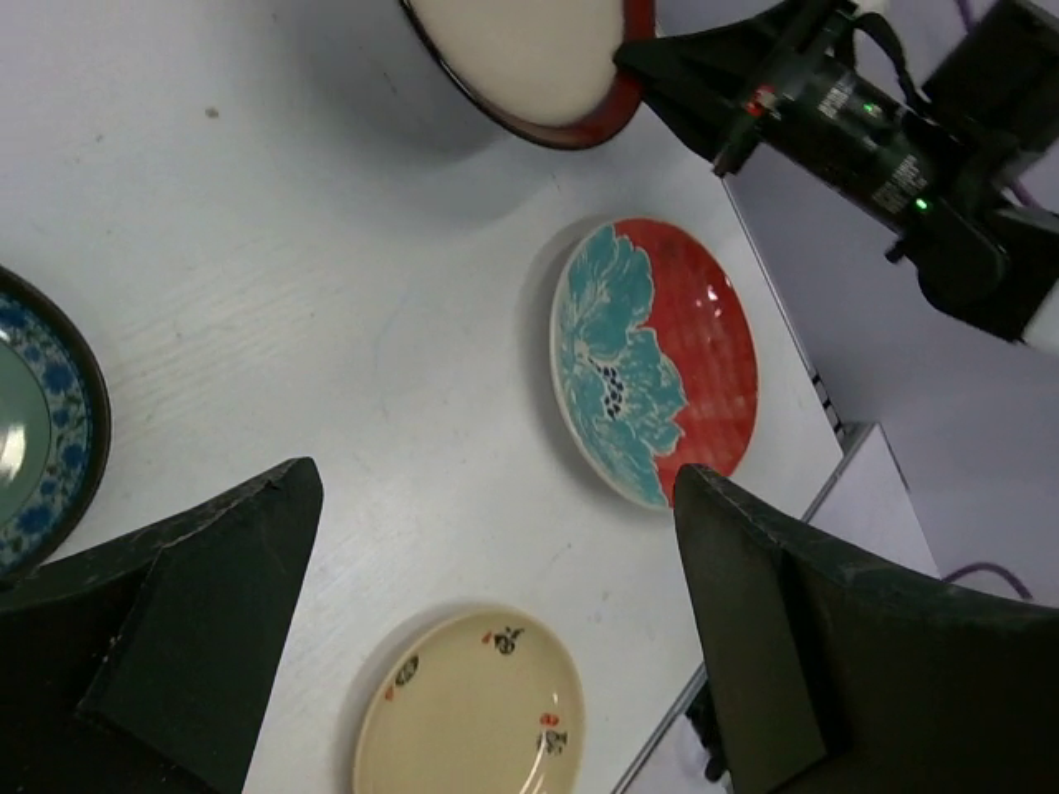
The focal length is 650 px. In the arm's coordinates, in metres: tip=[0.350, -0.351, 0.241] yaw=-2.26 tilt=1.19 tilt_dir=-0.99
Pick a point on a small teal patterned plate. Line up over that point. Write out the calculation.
Small teal patterned plate: pixel (35, 430)
Spot straight below the gripper: (246, 509)
Gap right in the image ≈ -0.089 m
Gap up in the image ≈ 0.030 m
Image right, in the arm's axes = (cos(yaw), sin(yaw)) = (cos(-2.26), sin(-2.26)) = (-0.636, -0.772)
Image up, in the arm's axes = (-sin(yaw), cos(yaw)) = (0.772, -0.636)
Move = gap right × image right + gap up × image up = -0.089 × (-0.636, -0.772) + 0.030 × (0.772, -0.636) = (0.080, 0.050) m
Target = tip + move = (0.350, -0.351) + (0.080, 0.050) = (0.430, -0.301) m
Length of the move = √(0.080² + 0.050²) = 0.094 m
Lined up already (within 0.02 m)? 0.094 ≥ 0.02, so no
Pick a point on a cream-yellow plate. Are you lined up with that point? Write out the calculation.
Cream-yellow plate: pixel (472, 720)
Spot straight below the gripper: (246, 509)
Gap right in the image ≈ 0.136 m
Gap up in the image ≈ -0.117 m
Image right, in the arm's axes = (cos(yaw), sin(yaw)) = (cos(-2.26), sin(-2.26)) = (-0.636, -0.772)
Image up, in the arm's axes = (-sin(yaw), cos(yaw)) = (0.772, -0.636)
Move = gap right × image right + gap up × image up = 0.136 × (-0.636, -0.772) + (-0.117) × (0.772, -0.636) = (-0.177, -0.031) m
Target = tip + move = (0.350, -0.351) + (-0.177, -0.031) = (0.173, -0.382) m
Length of the move = √((-0.177)² + (-0.031)²) = 0.180 m
Lined up (within 0.02 m)? 0.180 ≥ 0.02, so no
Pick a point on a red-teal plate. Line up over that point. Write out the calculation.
Red-teal plate: pixel (652, 354)
Spot straight below the gripper: (246, 509)
Gap right in the image ≈ 0.277 m
Gap up in the image ≈ 0.123 m
Image right, in the arm's axes = (cos(yaw), sin(yaw)) = (cos(-2.26), sin(-2.26)) = (-0.636, -0.772)
Image up, in the arm's axes = (-sin(yaw), cos(yaw)) = (0.772, -0.636)
Move = gap right × image right + gap up × image up = 0.277 × (-0.636, -0.772) + 0.123 × (0.772, -0.636) = (-0.081, -0.292) m
Target = tip + move = (0.350, -0.351) + (-0.081, -0.292) = (0.269, -0.643) m
Length of the move = √((-0.081)² + (-0.292)²) = 0.303 m
Lined up already (within 0.02 m)? 0.303 ≥ 0.02, so no
